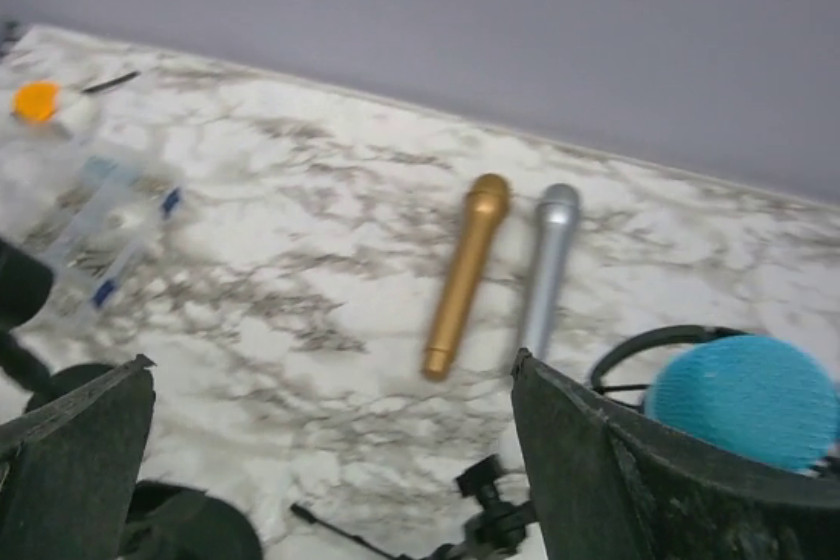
Distance from the fingertips to the black tripod stand at [495, 531]: 12cm.
The lateral move that lines the hand up with the blue microphone is 12cm right.
